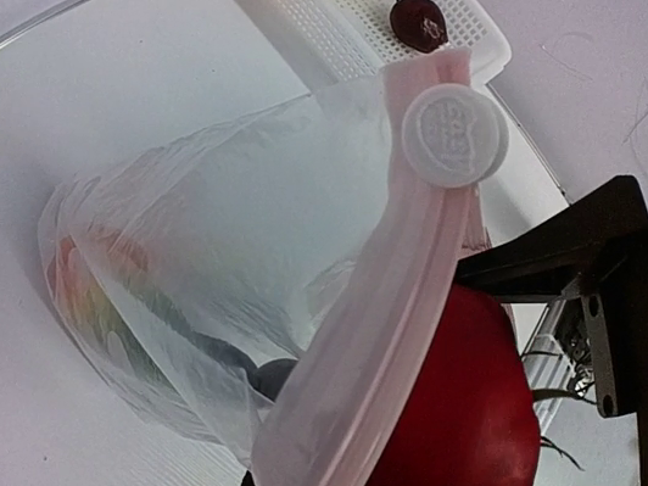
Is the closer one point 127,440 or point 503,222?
point 127,440

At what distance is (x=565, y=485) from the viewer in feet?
1.648

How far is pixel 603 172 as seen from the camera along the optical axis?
0.601 meters

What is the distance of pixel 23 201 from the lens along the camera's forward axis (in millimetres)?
310

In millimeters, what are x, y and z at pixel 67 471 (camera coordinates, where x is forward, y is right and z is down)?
(277, -219, 207)

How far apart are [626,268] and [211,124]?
383 millimetres

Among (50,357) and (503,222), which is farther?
(503,222)

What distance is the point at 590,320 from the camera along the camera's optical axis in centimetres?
14.6

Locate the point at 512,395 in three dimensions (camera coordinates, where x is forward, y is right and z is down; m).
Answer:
(0.095, 0.049, 0.039)

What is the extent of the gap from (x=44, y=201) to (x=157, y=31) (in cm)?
23.1

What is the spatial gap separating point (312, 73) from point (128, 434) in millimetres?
435

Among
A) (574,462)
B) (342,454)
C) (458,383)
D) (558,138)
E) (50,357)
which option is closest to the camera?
(342,454)

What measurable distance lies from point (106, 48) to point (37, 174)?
162 mm

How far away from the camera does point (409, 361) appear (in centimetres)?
7.9

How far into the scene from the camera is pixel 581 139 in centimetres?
59.4

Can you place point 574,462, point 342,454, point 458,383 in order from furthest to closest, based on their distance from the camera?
point 574,462
point 458,383
point 342,454

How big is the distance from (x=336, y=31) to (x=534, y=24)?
0.360 meters

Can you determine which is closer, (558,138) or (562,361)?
(562,361)

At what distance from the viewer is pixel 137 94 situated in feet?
1.238

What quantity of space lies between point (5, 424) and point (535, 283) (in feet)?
1.314

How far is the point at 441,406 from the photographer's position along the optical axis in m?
0.089

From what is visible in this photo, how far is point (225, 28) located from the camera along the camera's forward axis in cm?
43.7

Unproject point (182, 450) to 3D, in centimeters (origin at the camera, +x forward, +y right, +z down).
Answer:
(32.7, -12.4, 18.9)
